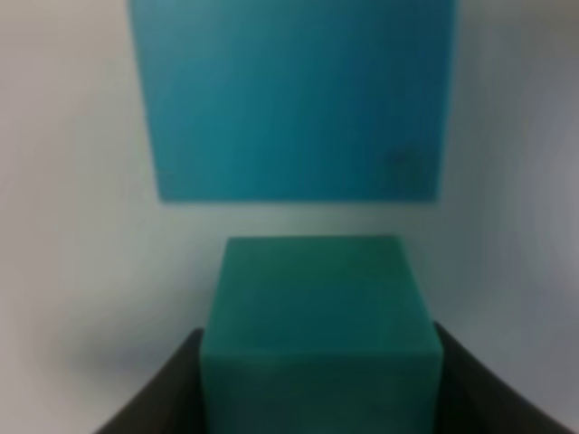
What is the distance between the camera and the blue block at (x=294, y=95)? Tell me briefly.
Roughly 106 mm.
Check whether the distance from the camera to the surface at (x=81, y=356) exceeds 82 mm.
Yes
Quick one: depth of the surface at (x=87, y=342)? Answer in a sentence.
The surface at (x=87, y=342) sits about 126 mm away.
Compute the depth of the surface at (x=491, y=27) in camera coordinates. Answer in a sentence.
That's 101 mm.
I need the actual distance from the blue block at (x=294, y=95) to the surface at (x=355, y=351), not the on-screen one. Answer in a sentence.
It's about 50 mm.
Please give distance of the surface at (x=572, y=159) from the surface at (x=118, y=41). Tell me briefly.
roughly 92 mm
